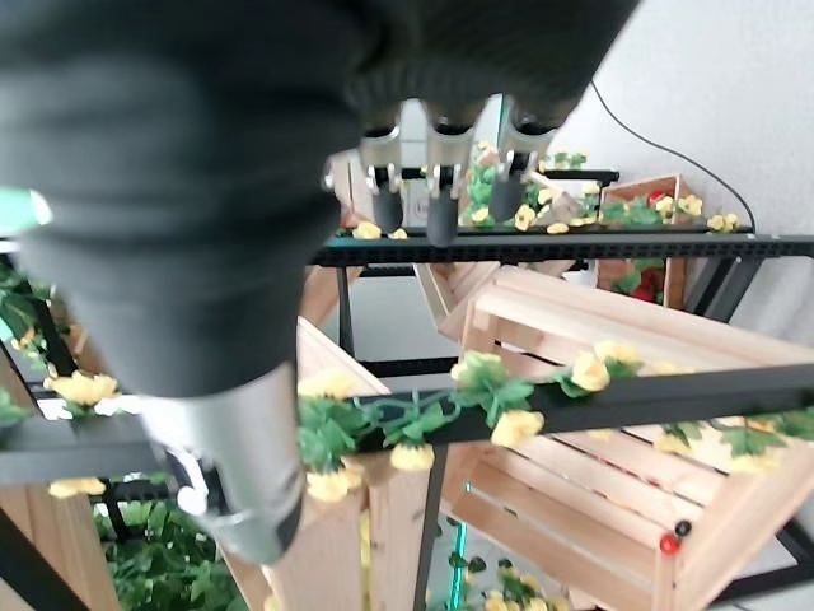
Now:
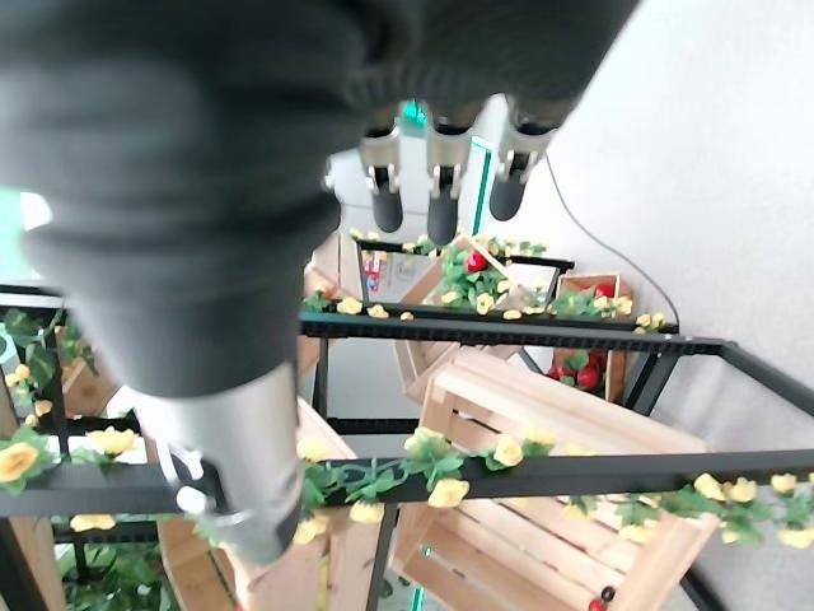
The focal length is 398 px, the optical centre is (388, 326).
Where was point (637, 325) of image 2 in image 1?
[708, 228]
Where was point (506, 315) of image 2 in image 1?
[551, 229]
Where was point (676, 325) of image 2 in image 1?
[750, 226]
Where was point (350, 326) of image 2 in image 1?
[370, 250]
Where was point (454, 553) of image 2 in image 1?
[504, 491]
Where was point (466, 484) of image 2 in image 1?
[539, 416]
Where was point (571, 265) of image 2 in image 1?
[615, 176]
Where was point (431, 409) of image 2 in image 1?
[473, 336]
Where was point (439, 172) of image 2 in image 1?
on the gripper
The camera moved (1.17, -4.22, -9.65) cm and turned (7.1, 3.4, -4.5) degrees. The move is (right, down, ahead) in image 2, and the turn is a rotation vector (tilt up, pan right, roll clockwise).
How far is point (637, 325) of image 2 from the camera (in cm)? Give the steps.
Same point in image 1: (708, 228)
Lens distortion: small
With the camera's turn undone = (708, 228) rotated by (-7.1, -3.4, 4.5) degrees = (670, 305)
Parallax in x = 670 - 637 = 33 px
Pixels from centre = 670 - 388 = 282 px
Depth = (focal length * move right - pixels from centre * move ahead) / parallax = (398 * 1.17 - 282 * (-9.65)) / 33 = (465.66 - (-2721.3)) / 33 = 3186.96 / 33 = 96.6 cm
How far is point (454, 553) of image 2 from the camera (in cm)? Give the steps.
Same point in image 1: (504, 491)
Lens distortion: small
With the camera's turn undone = (504, 491) rotated by (-7.1, -3.4, 4.5) degrees = (469, 558)
Parallax in x = 469 - 454 = 15 px
Pixels from centre = 469 - 388 = 81 px
Depth = (focal length * move right - pixels from centre * move ahead) / parallax = (398 * 1.17 - 81 * (-9.65)) / 15 = (465.66 - (-781.65)) / 15 = 1247.31 / 15 = 83.2 cm
